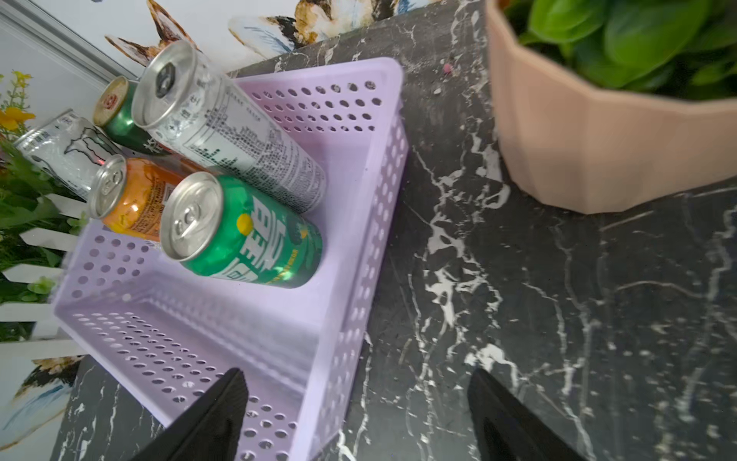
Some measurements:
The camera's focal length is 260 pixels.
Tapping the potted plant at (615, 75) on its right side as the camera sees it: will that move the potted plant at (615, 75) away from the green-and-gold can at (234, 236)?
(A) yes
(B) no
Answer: B
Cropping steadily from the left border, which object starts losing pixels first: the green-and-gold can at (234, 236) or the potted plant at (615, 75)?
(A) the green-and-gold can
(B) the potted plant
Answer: A
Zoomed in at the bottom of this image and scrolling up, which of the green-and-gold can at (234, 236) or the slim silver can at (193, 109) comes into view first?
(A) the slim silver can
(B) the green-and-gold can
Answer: B
